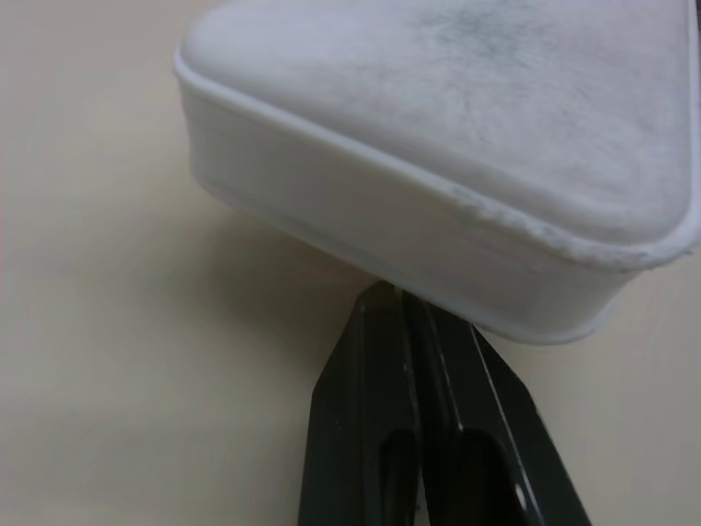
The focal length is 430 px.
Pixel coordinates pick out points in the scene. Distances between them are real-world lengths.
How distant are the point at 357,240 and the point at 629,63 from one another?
0.057 meters

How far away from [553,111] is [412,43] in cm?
2.5

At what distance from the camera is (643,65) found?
0.240 feet

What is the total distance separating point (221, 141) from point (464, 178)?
37 millimetres

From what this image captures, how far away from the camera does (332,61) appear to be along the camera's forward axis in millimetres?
63

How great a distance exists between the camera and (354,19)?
71 mm

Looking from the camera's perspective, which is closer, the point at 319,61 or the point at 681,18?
the point at 319,61

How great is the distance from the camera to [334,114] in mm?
58

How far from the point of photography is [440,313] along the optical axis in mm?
69

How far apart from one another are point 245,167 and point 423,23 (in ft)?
0.129

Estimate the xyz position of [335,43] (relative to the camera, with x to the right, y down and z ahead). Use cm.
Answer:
(-0.2, -3.4, 6.6)

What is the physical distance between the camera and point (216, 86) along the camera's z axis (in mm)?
62

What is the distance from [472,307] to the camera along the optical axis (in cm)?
6.4

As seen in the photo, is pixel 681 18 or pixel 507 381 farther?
pixel 681 18

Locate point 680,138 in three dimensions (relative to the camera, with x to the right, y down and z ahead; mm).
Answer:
(49, -19, 63)

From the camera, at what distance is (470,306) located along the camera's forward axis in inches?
2.53

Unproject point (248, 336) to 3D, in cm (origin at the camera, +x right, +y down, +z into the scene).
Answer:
(-2.2, 1.6, 9.4)

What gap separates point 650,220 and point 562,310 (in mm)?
16

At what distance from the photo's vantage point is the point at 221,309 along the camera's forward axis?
3.85 inches
